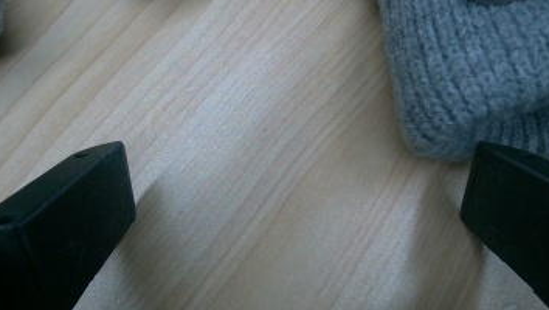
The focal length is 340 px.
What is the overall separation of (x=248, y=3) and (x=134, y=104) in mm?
57

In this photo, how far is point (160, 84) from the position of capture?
0.369ft

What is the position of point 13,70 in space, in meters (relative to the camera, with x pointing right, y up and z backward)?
(-0.089, 0.029, -0.114)

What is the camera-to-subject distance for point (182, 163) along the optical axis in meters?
0.101

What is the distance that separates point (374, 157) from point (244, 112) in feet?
0.141

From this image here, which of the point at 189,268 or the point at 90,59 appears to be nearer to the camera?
the point at 189,268

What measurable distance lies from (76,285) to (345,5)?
0.122m

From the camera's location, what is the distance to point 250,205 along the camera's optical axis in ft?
0.316

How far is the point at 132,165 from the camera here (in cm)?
10.1

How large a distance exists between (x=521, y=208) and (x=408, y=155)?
0.038 meters

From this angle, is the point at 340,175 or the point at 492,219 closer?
the point at 492,219

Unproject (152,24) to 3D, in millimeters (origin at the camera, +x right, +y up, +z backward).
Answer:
(-44, 48, -123)

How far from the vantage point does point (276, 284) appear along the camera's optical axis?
88mm

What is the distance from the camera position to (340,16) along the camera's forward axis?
4.92 inches

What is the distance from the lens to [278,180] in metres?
0.099

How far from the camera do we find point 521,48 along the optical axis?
2.86 inches

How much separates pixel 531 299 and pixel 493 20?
7.1 cm

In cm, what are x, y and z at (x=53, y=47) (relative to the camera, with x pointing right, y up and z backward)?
(-7.8, 3.8, -11.8)

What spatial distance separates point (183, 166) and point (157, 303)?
3.8cm

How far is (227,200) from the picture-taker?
0.318 feet

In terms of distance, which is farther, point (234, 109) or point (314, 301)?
point (234, 109)
